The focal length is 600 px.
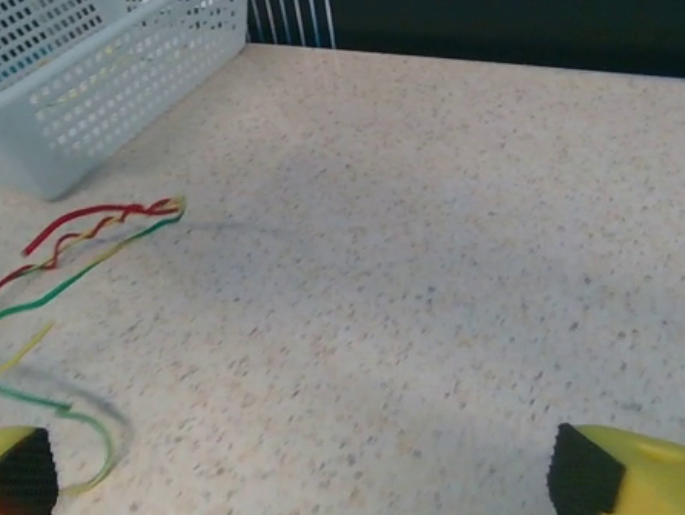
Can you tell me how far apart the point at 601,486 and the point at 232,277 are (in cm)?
29.4

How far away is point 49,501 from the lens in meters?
0.092

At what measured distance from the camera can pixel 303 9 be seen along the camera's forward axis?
0.593 meters

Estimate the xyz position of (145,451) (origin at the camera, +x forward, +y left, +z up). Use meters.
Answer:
(0.280, 0.093, -0.092)

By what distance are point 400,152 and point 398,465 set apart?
9.23 inches

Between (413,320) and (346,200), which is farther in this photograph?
(346,200)

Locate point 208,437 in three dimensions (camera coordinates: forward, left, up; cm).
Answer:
(28.1, 6.3, -8.4)

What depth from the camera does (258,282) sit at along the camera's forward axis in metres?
0.353

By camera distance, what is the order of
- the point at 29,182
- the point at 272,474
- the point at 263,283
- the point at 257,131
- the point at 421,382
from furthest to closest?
the point at 257,131
the point at 29,182
the point at 263,283
the point at 421,382
the point at 272,474

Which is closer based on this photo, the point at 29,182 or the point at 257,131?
the point at 29,182

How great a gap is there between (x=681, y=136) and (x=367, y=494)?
0.302 m

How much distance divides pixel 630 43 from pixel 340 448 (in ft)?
1.266

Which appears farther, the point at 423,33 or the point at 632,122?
the point at 423,33

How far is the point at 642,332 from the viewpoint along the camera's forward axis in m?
0.290

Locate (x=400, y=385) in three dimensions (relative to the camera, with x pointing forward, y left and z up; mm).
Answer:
(289, -27, -60)

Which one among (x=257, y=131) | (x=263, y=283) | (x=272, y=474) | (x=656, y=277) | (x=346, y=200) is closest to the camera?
(x=272, y=474)

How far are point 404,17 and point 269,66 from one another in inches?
5.26

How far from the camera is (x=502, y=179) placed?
15.30 inches

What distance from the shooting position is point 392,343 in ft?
1.006

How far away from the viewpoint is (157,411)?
29.6 cm

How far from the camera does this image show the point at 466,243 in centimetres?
35.1

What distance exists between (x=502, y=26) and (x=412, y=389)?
352 millimetres

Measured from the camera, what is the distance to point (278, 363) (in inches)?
12.11
